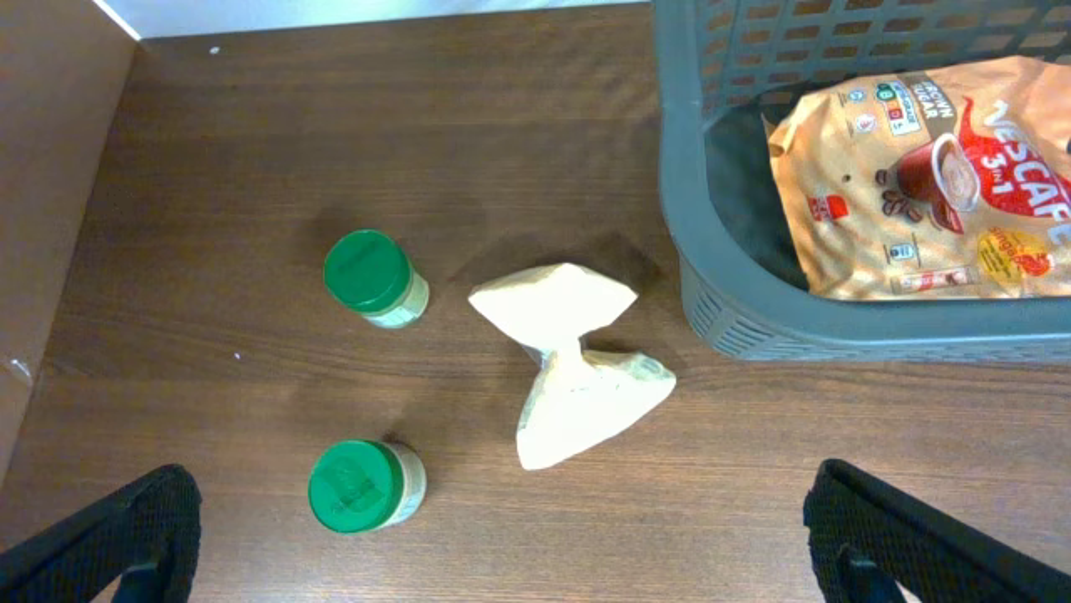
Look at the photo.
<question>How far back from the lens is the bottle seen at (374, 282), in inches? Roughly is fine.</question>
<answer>It's roughly 17in from the lens.</answer>
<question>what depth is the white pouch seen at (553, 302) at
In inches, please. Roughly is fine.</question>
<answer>Roughly 17in.</answer>
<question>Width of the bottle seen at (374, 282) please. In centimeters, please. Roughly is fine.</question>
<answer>Roughly 6cm.</answer>
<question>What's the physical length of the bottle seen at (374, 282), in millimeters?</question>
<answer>My estimate is 97mm.</answer>
